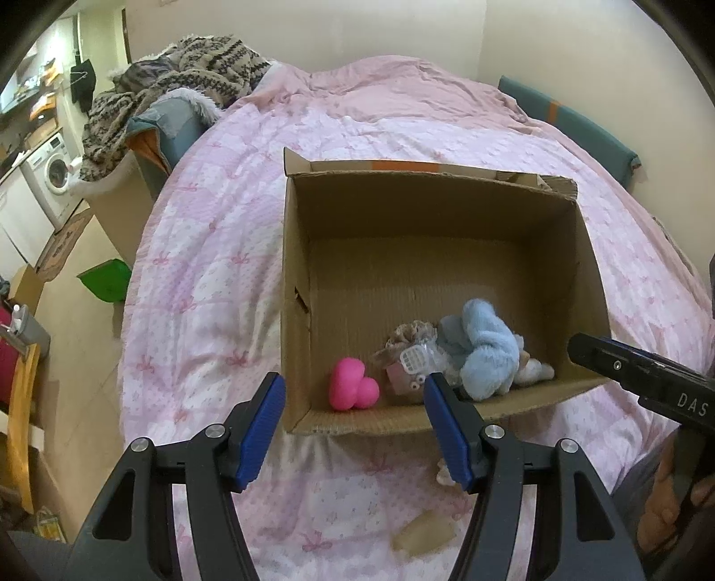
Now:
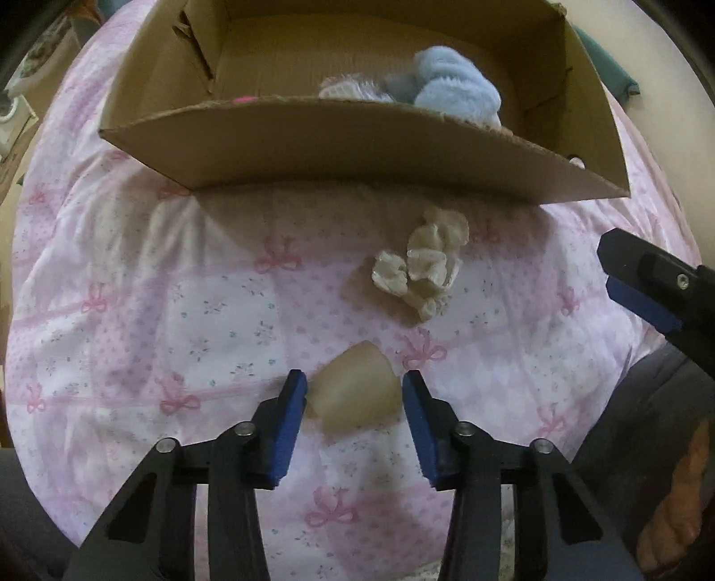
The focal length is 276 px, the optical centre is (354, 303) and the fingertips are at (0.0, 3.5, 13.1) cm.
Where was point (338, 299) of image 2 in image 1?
[415, 487]
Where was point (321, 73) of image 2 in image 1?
[393, 315]
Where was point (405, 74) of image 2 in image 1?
[454, 316]
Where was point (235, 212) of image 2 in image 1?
[348, 437]
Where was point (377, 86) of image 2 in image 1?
[435, 333]
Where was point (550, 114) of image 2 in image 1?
[562, 306]
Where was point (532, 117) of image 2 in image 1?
[548, 309]
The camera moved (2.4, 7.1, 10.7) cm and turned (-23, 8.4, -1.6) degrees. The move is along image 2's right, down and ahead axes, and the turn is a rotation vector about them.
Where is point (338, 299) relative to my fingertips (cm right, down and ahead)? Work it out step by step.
Match in image 1: (415, 487)
Lens distortion: too large to triangulate
Estimated depth ~ 13.8 cm
Right of the camera = (x - centre x) * depth / focal length = (338 - 354) * 13.8 / 276 = -0.8 cm
Down from the camera = (y - centre y) * depth / focal length = (299 - 303) * 13.8 / 276 = -0.2 cm
From the fingertips = (right, down, depth) - fingertips = (-0.8, -0.2, 13.8) - (0.0, 3.5, 13.1) = (-0.8, -3.7, 0.7) cm
If I closed now, would that point be between the fingertips? no
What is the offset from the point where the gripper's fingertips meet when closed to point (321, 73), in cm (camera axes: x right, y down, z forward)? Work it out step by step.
Match in image 1: (393, 315)
Lens distortion: too large to triangulate
Estimated depth ~ 14.7 cm
Right of the camera ~ -2.4 cm
Down from the camera ~ -16.7 cm
From the fingertips = (right, down, depth) - fingertips = (-2.4, -16.7, 14.7) - (0.0, 3.5, 13.1) = (-2.4, -20.2, 1.6) cm
If I closed now, would that point be between the fingertips? no
